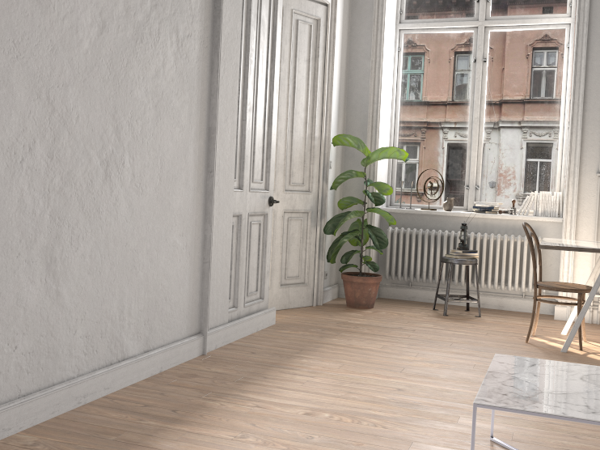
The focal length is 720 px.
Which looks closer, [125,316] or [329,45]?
[125,316]

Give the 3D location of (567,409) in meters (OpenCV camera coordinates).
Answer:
(0.90, 0.62, 2.43)

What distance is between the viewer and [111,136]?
3.59 metres

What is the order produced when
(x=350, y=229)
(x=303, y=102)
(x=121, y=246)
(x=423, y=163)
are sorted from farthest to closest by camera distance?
(x=423, y=163), (x=350, y=229), (x=303, y=102), (x=121, y=246)

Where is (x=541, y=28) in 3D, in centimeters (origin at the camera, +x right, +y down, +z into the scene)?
(240, -195, 714)

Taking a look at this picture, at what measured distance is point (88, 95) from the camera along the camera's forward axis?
3.39m

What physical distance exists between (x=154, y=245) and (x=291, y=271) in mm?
2649

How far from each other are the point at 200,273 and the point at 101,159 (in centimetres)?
127

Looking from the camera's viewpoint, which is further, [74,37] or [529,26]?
[529,26]

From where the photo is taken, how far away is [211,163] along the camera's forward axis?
15.0ft

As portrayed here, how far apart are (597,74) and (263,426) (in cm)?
489

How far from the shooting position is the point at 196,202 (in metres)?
4.47

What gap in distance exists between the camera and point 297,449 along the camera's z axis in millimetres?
3027

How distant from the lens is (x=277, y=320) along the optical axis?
597 centimetres

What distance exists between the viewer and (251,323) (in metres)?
5.34

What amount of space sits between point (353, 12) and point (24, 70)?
4873 millimetres

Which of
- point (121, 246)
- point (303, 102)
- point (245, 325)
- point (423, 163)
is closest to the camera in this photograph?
point (121, 246)

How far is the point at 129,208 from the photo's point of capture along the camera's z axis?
12.4 feet

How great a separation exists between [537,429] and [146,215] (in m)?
2.28

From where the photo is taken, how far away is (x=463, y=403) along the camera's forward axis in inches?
151

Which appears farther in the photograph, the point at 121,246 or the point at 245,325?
the point at 245,325

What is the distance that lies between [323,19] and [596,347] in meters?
3.66

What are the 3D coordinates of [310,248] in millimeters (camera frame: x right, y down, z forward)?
(94, 222, 6684)
